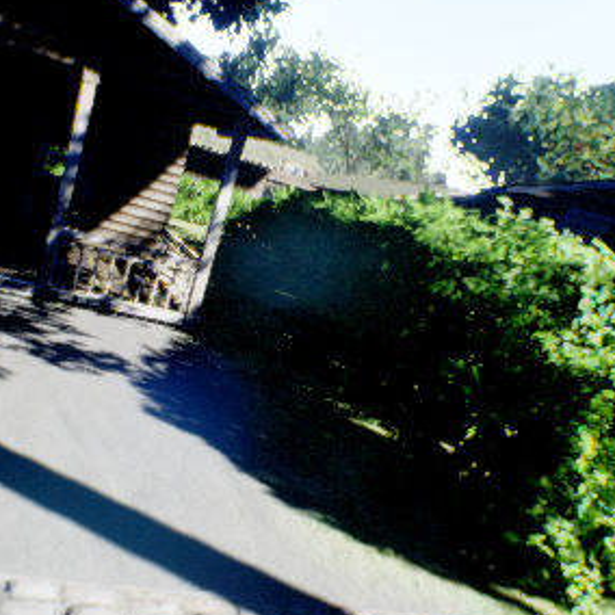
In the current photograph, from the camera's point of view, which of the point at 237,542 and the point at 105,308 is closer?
the point at 237,542

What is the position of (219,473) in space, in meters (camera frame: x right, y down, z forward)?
(-0.84, 1.56, 6.39)

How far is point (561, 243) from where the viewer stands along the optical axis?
6.43 meters

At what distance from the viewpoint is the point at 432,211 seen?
798cm

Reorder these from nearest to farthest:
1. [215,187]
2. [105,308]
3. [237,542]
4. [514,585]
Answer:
[237,542] → [514,585] → [105,308] → [215,187]

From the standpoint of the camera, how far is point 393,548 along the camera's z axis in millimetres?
6008

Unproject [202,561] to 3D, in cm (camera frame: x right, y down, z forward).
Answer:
(-76, 181, 480)

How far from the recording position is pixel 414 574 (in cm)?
566

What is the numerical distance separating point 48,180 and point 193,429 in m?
19.8

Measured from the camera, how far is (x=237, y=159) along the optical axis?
11.5 metres

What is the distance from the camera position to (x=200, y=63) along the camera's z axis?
1042 cm

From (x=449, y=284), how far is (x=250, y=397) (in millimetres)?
3700

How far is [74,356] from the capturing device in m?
8.47

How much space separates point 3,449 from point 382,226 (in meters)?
6.22

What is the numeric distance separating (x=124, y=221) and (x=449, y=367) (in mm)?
11480

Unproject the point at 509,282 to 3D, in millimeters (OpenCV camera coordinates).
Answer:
(1708, -207, 6180)

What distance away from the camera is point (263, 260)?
28386 mm

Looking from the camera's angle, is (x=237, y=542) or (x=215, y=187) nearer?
(x=237, y=542)

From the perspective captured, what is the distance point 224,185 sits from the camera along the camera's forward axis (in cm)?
1149

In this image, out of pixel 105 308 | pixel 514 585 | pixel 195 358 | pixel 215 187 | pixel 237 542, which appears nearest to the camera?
pixel 237 542

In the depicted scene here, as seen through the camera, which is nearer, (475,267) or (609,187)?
(475,267)

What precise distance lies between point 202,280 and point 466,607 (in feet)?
24.8

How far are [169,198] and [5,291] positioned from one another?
6.42 meters
